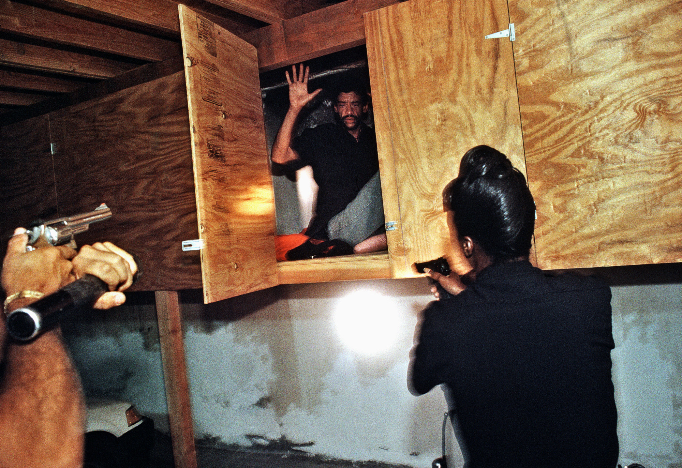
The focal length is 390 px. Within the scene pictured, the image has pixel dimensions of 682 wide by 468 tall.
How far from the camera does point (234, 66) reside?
7.47 ft

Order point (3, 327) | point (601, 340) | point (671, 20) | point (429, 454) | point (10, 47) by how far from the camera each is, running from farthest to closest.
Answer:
point (429, 454) → point (10, 47) → point (671, 20) → point (601, 340) → point (3, 327)

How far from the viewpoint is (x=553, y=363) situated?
4.22ft

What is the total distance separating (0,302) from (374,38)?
78.1 inches

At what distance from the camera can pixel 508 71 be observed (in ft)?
6.21

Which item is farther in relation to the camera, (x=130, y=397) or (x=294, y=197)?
(x=130, y=397)

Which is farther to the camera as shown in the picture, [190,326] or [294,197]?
[190,326]

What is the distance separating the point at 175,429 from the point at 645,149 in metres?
3.16

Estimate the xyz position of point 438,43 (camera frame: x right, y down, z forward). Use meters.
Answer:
(0.49, -0.96, 1.98)

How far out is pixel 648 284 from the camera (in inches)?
98.0

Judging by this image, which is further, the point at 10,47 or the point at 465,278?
the point at 10,47

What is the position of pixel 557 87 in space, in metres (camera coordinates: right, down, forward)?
(1.00, -0.68, 1.82)

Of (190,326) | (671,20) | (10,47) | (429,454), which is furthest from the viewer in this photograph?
(190,326)

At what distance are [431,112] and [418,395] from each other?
219cm

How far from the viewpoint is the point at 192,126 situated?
1.91 metres

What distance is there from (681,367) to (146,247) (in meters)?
3.47

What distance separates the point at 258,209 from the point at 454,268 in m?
1.19

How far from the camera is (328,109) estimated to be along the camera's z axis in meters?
3.06

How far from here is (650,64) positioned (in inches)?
66.5

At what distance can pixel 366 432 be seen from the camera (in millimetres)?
3246

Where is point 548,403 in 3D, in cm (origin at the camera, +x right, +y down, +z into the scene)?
(67, 55, 128)

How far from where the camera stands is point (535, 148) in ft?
6.13

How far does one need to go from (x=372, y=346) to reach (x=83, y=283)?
250 cm
